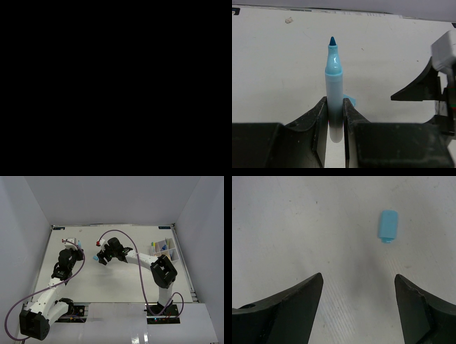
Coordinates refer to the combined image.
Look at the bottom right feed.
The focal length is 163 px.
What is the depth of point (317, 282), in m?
0.137
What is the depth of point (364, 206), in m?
0.247
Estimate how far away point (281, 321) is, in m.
0.078
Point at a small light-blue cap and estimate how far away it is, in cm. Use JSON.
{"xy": [388, 226], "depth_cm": 22.7}
